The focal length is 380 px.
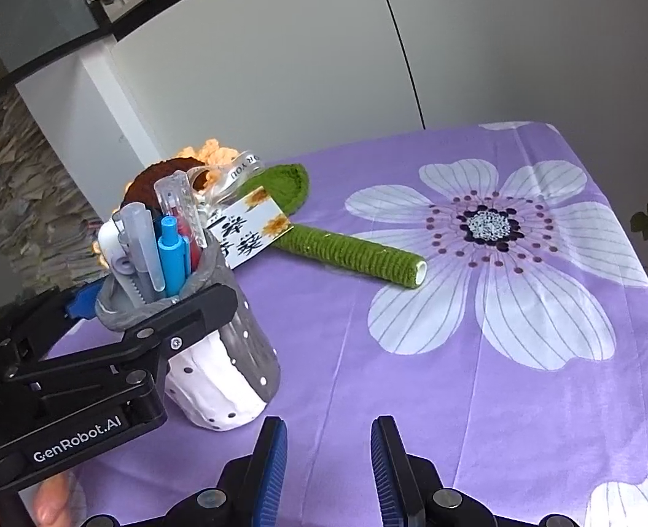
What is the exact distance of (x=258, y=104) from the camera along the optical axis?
0.669 metres

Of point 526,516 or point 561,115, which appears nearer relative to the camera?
point 526,516

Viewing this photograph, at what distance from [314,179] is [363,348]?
249 millimetres

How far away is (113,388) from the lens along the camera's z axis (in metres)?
0.100

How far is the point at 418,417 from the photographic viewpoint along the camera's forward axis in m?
0.178

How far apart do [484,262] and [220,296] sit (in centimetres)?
17.8

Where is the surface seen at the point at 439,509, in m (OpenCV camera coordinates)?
(0.023, 0.048, 0.061)

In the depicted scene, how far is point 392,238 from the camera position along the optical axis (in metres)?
0.297

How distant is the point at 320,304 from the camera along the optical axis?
0.880 feet

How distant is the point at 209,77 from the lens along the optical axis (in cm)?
64.0

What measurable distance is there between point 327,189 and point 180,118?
0.489m

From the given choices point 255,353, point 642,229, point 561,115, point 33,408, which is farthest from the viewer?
point 561,115

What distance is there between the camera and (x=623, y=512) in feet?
0.324

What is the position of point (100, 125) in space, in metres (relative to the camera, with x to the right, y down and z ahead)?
(-0.463, -0.311, 0.664)

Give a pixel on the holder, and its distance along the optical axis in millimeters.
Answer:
[222, 375], 181 millimeters

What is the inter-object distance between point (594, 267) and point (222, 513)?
10.06 inches

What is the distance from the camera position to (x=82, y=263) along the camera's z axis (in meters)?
1.146

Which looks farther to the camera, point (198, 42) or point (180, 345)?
point (198, 42)
